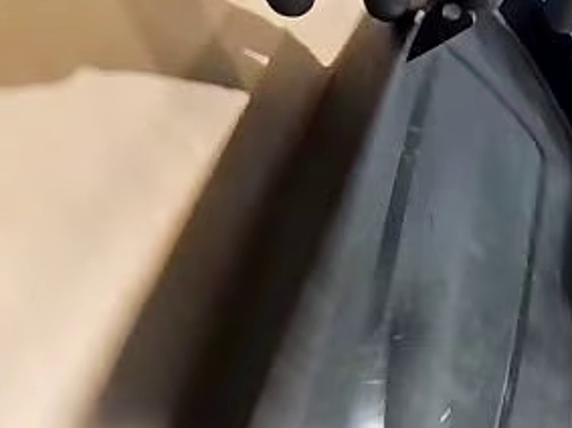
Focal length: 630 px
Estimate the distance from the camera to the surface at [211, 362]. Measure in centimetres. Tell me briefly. Depth: 12.3 cm.
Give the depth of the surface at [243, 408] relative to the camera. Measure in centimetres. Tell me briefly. Roughly 11.3 cm from the viewpoint.
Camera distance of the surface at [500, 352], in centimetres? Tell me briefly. Maybe 17.1 cm.
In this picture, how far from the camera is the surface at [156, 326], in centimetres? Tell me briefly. Around 11.8 cm.
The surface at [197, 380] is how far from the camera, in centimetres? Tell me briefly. Looks like 12.0 cm.
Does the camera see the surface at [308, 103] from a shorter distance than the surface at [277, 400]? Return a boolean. False
